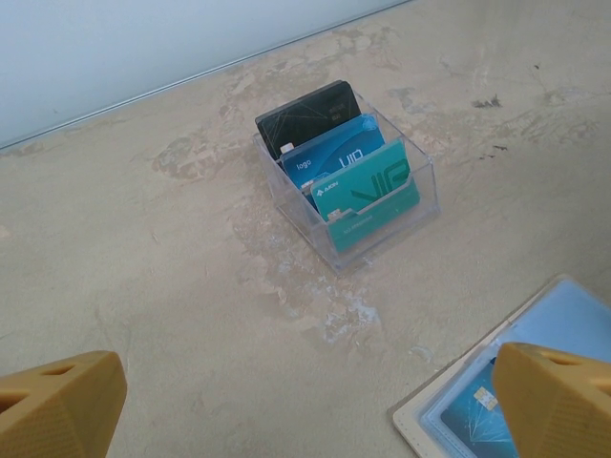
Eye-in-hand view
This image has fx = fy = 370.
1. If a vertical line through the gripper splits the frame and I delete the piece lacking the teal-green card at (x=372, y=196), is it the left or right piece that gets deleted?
Left
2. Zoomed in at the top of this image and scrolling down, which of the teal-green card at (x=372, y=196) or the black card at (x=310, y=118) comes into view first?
The black card
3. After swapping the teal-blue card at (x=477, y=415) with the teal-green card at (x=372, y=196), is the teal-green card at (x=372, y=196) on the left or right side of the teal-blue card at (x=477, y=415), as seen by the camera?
Right
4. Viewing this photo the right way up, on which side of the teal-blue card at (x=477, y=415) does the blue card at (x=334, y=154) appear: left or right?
Left
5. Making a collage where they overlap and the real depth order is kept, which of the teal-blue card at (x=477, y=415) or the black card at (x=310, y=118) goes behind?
The black card
